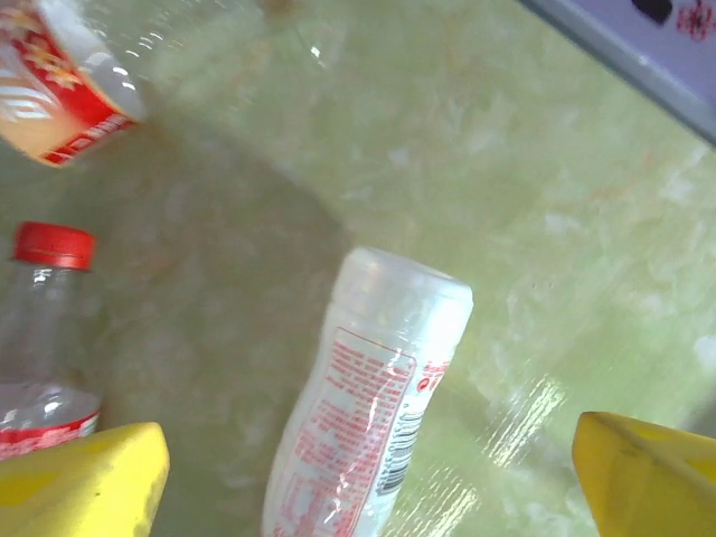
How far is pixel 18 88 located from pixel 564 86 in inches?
9.70

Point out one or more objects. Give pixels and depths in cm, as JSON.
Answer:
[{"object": "desk", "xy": [582, 224], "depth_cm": 21.6}]

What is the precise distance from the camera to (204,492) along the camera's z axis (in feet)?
0.73

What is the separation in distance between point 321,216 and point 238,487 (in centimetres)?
14.5

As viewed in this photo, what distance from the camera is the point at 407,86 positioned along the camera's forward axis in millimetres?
224

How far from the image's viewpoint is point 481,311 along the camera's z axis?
0.713 ft

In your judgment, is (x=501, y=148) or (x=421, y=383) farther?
(x=501, y=148)

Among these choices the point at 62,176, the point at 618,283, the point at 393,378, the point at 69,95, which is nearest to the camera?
the point at 393,378

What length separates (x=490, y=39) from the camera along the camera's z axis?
8.77 inches

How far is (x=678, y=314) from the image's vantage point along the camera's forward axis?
0.21 m

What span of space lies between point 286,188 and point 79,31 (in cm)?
11.3

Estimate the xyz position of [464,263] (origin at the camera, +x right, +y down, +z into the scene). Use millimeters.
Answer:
(52, -3, 219)

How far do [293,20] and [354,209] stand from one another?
0.11 m

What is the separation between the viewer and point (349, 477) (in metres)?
0.16

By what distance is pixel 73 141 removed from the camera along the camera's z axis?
0.20 meters

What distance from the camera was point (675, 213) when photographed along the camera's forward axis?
8.41 inches

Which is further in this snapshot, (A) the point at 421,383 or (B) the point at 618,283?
(B) the point at 618,283

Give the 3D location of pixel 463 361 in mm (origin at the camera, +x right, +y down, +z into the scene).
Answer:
(51, 46, 217)
